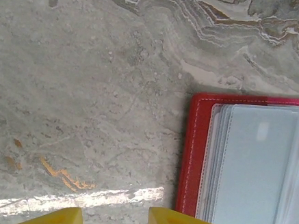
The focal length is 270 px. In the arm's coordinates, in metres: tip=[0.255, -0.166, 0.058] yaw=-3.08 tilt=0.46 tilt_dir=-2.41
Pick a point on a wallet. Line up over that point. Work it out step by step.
Wallet: at (251, 169)
Where the gripper would land: (81, 176)
Gap right in the picture ≈ 0.102 m
Gap up in the picture ≈ -0.005 m (measured in the arm's xy plane; from this camera angle, the point appears above the landing spot)
Picture right, in the arm's axes = (cos(yaw), sin(yaw)) = (cos(-3.08), sin(-3.08)) = (-0.998, -0.062)
Picture up, in the arm's axes = (-sin(yaw), cos(yaw)) = (0.062, -0.998)
Move = gap right · picture right + gap up · picture up = 0.102 · (-0.998, -0.062) + (-0.005) · (0.062, -0.998) = (-0.102, -0.001) m
Goal = tip + move = (0.255, -0.166) + (-0.102, -0.001) = (0.153, -0.167) m
Length of the move = √((-0.102)² + (-0.001)²) = 0.102 m
Lined up already (within 0.02 m)? 0.102 ≥ 0.02, so no
